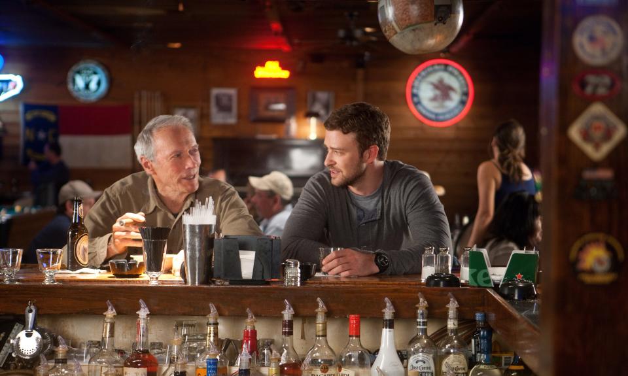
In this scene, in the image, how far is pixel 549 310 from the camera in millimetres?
1289

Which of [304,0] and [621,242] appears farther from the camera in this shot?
[304,0]

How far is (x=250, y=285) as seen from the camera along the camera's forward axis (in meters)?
2.29

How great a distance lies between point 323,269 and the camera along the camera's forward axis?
272 cm

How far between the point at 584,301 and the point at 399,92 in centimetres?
897

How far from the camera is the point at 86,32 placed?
31.1ft

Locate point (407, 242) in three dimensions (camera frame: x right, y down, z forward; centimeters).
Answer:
(43, 25, 333)

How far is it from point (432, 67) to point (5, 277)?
7903mm

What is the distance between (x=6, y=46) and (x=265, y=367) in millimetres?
9463

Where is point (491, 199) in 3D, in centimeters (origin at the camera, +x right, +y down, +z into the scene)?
(135, 8, 553)

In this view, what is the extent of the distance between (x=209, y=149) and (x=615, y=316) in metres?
9.16

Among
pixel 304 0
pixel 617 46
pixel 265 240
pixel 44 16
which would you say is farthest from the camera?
pixel 44 16

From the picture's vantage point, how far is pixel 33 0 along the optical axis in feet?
23.9

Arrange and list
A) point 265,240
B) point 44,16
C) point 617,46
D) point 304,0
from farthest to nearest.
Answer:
point 44,16 > point 304,0 > point 265,240 > point 617,46

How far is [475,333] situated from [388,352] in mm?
284

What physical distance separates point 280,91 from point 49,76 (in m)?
3.27

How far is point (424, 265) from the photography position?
2521 millimetres

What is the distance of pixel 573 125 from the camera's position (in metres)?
1.24

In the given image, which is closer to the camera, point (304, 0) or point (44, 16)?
point (304, 0)

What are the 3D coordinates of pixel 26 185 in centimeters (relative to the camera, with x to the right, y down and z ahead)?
(-413, -4, 1042)

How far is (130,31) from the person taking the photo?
9609 millimetres

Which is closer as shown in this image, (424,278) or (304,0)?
(424,278)

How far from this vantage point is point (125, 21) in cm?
905
